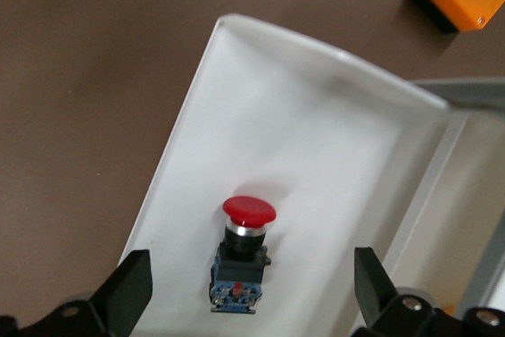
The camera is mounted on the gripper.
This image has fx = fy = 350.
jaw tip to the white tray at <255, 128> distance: 4.3 in.
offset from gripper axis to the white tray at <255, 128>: Left: 0.1 in and up: 1.9 in.
